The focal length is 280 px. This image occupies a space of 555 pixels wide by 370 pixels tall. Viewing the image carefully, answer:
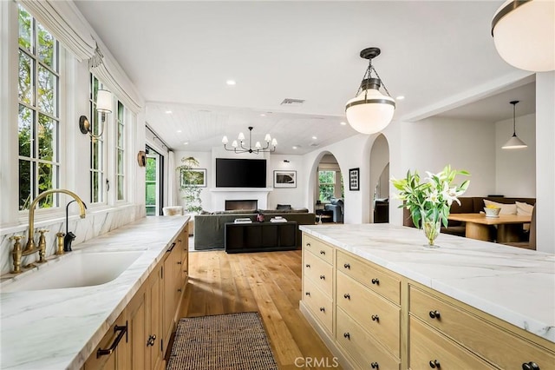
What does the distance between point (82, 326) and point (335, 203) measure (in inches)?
388

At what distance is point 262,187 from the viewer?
9578 millimetres

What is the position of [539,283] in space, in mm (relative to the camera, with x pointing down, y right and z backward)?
(370, 987, -1056)

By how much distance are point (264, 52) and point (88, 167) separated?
185 centimetres

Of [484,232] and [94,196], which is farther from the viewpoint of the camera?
[484,232]

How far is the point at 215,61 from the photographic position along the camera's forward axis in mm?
2896

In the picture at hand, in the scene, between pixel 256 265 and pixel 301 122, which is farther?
pixel 301 122

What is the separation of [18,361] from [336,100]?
14.0 ft

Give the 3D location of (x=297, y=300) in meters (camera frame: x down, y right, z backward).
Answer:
(1.29, 0.22, -3.13)

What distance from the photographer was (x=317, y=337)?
7.78ft

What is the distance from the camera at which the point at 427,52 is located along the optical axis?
108 inches

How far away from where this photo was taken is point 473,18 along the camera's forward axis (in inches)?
85.7

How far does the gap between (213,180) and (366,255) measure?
26.9 ft

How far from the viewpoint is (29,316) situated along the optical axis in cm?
83

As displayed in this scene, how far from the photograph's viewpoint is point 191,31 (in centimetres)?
233

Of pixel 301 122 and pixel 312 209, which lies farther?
pixel 312 209

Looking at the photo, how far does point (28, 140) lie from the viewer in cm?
162

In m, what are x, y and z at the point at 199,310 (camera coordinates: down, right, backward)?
(1.31, -0.81, -2.94)

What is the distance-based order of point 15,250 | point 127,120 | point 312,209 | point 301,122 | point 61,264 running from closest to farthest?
1. point 15,250
2. point 61,264
3. point 127,120
4. point 301,122
5. point 312,209

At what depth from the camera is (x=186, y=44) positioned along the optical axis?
2549mm

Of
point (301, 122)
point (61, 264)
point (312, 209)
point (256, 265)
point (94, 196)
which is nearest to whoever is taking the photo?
point (61, 264)

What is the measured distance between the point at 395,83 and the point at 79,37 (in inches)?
131

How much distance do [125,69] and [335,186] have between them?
9803 millimetres
